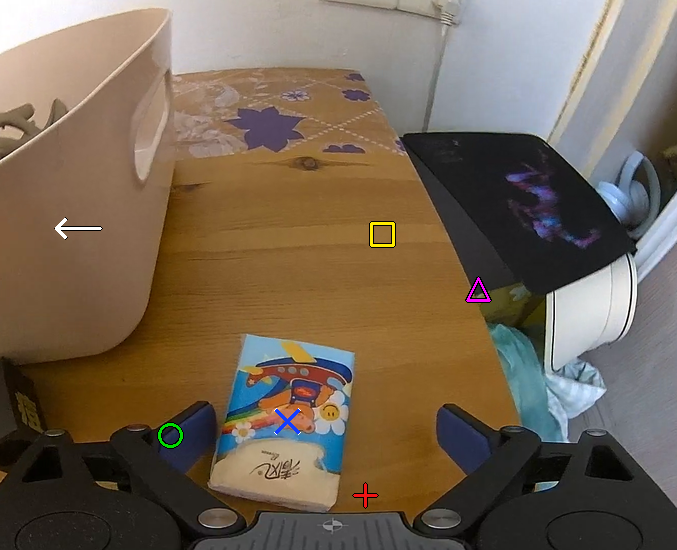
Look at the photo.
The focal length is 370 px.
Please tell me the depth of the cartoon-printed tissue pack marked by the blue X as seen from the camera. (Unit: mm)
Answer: 129
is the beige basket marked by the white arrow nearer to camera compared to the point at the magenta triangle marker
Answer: Yep
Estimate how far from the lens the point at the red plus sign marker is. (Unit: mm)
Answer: 134
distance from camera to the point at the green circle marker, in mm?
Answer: 94
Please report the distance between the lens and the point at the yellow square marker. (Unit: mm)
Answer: 229
